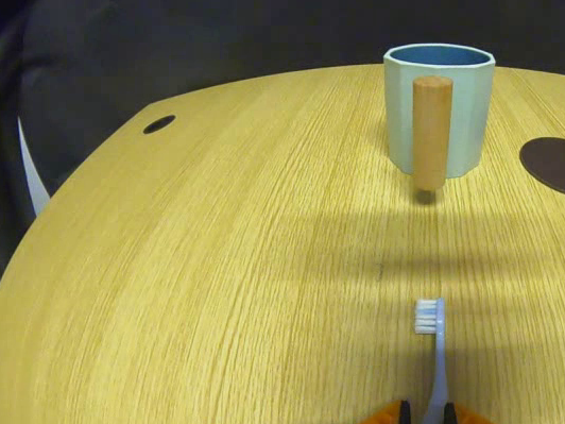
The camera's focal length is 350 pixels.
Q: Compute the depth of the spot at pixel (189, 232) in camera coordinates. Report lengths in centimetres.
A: It's about 23.9 centimetres away.
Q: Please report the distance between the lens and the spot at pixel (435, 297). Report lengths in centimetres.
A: Somewhere near 14.5 centimetres.
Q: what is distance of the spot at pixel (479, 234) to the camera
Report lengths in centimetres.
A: The camera is 16.5 centimetres from the spot at pixel (479, 234).
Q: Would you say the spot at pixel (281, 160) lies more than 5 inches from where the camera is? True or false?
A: true
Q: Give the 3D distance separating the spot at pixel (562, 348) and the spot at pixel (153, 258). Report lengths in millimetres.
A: Close to 254 millimetres.
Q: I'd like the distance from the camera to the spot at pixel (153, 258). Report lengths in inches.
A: The depth is 9.1 inches.
